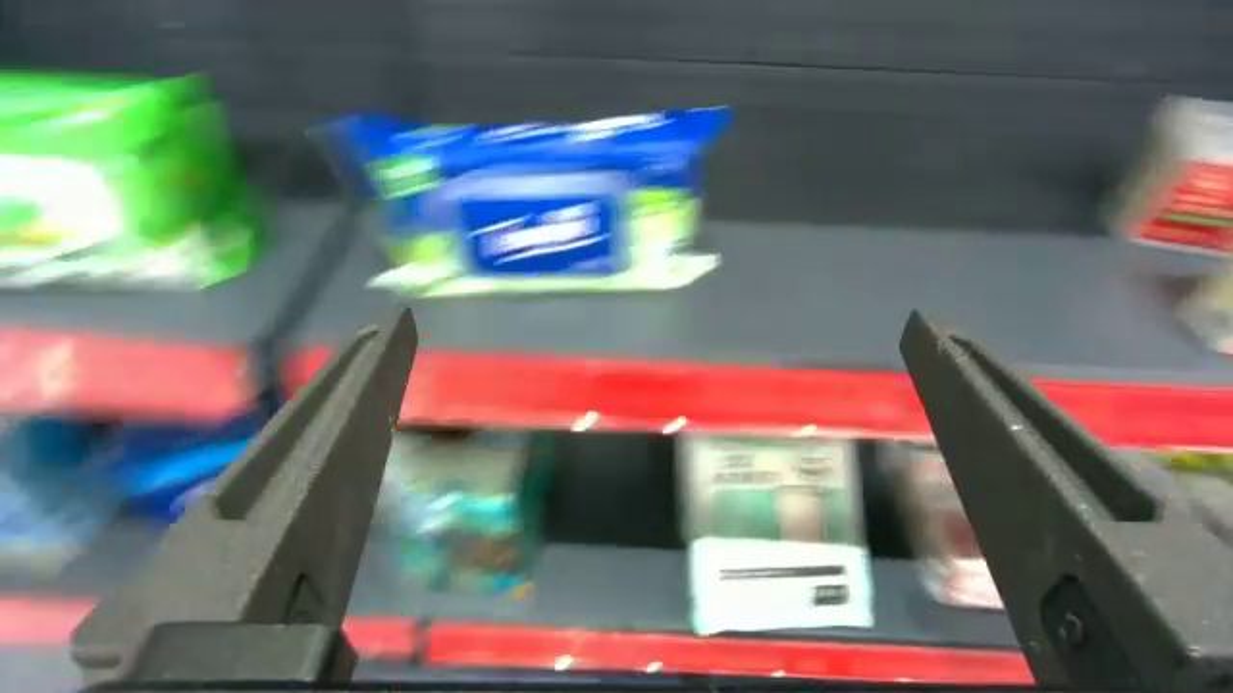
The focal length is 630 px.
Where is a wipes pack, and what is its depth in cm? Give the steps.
Position in the image: (530, 193)
Opposite edges: (539, 124), (548, 291)
Apparent size = sqrt((548 - 539)^2 + (291 - 124)^2) = 167 px
Real size: about 9.7 cm
Distance from the camera = focal length * real size / apparent size = 630 * 9.7 / 167 = 36.6 cm
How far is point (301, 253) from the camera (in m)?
0.41
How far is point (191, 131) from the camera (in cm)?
34.1
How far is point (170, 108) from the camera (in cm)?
33.3
